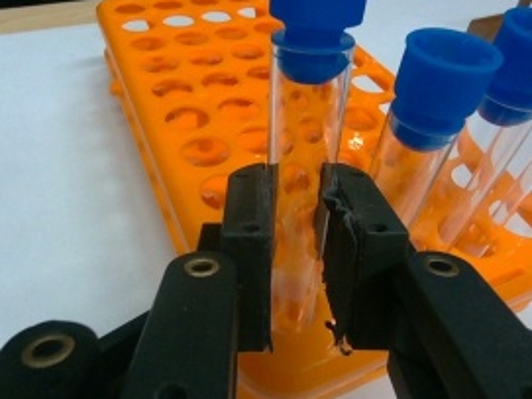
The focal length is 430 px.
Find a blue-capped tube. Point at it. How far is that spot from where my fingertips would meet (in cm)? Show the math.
Where the fingertips would meet: at (291, 215), depth ≈ 11.4 cm
Blue-capped tube: at (450, 63), depth ≈ 7.1 cm
Ahead = object depth − fingertip depth = 7.1 − 11.4 = -4.3 cm
Right of the fingertips ≈ 2.3 cm
Down from the fingertips ≈ -2.8 cm
Total distance = √(ahead² + right² + down²) = √((-4.3)² + 2.3² + (-2.8)²) = 5.6 cm
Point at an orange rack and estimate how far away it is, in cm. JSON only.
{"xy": [187, 36], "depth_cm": 22.9}
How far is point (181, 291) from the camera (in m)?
0.066
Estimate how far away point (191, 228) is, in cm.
12.6
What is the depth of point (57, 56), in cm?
29.6
